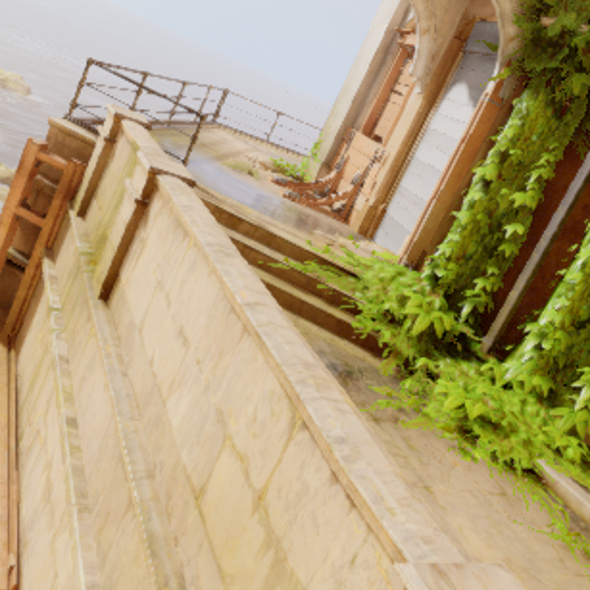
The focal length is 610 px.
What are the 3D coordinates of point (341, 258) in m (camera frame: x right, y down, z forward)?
(0.63, -0.56, 8.50)

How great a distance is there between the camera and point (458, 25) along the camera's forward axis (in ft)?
33.0

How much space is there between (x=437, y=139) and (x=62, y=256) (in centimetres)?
618

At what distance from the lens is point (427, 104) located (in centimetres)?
1047

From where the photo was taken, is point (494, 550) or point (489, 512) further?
point (489, 512)

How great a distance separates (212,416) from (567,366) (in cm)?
480

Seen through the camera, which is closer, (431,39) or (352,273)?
(352,273)

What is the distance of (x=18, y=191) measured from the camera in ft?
28.9

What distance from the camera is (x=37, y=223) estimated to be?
8.92m

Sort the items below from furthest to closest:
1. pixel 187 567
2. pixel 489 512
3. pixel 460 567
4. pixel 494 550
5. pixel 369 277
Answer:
pixel 369 277 > pixel 489 512 > pixel 494 550 > pixel 187 567 > pixel 460 567

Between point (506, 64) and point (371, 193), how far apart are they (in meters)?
3.70

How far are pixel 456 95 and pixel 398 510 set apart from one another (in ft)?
28.5

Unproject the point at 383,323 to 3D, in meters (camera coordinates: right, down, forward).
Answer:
(1.10, 0.30, 7.85)

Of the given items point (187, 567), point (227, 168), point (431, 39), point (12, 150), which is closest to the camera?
point (187, 567)

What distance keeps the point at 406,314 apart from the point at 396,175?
12.4ft

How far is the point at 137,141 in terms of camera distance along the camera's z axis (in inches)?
275

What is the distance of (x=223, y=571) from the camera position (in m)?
3.54

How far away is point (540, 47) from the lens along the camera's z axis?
759 centimetres

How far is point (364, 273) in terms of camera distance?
27.8 feet

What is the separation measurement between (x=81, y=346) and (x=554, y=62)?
650 centimetres

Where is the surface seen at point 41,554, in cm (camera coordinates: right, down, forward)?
(-230, 229, 592)

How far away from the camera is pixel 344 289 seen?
8.09 m

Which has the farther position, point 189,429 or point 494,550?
point 494,550
